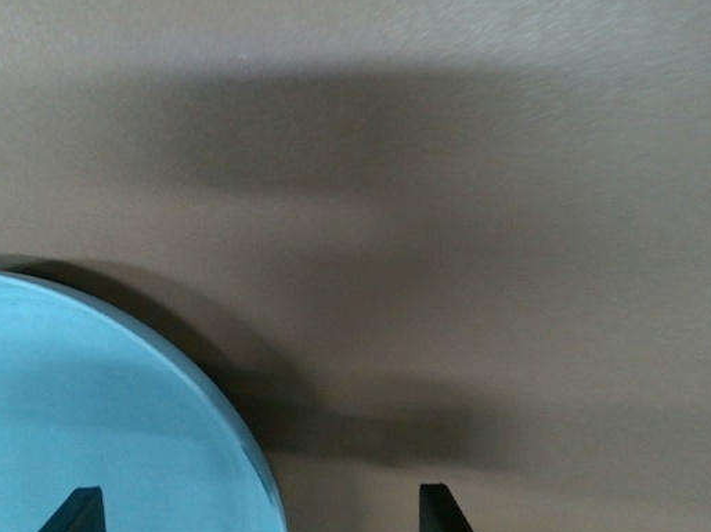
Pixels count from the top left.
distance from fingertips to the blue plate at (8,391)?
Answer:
It measures 4.8 in.
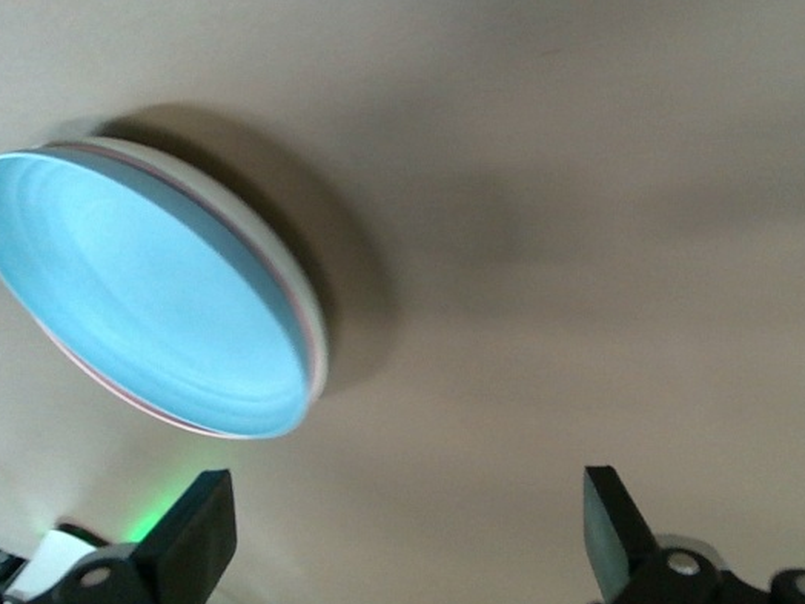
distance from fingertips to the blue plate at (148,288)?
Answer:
It measures 10.3 in.
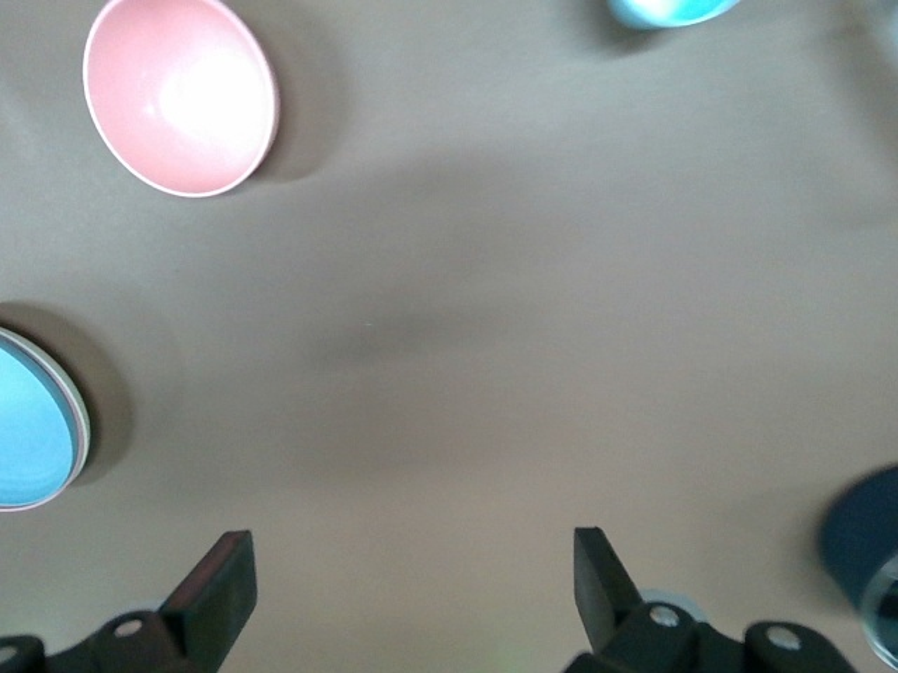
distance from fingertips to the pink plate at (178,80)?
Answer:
It measures 16.3 in.
